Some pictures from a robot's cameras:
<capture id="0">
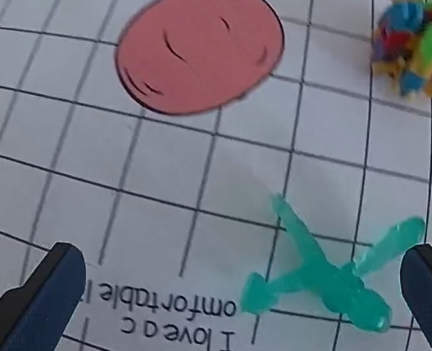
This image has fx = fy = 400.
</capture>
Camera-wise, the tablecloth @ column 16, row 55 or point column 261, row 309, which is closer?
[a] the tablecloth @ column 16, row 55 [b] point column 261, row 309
b
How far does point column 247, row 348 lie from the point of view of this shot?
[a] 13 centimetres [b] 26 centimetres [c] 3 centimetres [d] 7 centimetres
a
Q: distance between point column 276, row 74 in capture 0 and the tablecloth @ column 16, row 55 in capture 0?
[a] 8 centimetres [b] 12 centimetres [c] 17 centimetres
b
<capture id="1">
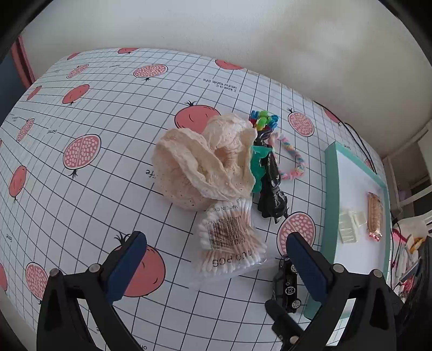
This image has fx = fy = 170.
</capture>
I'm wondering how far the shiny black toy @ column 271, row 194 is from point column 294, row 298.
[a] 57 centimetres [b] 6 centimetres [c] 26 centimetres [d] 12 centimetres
d
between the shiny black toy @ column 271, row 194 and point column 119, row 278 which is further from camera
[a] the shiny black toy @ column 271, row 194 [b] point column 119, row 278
a
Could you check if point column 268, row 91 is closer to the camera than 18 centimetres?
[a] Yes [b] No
b
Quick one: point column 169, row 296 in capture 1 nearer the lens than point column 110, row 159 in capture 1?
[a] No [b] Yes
b
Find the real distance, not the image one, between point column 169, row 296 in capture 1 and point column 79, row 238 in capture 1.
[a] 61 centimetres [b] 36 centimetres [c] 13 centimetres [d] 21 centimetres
c
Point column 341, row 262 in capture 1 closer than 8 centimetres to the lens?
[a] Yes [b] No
b
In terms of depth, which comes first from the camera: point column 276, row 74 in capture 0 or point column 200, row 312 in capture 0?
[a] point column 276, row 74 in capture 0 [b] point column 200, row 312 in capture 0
b
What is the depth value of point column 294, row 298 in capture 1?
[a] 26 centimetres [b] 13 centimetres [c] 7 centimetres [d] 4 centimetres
b
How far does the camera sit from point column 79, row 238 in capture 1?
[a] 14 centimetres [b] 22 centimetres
a
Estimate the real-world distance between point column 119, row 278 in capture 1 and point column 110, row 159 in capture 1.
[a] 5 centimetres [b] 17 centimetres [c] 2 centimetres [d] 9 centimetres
b
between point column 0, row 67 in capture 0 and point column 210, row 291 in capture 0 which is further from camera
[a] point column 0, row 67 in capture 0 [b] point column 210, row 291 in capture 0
a
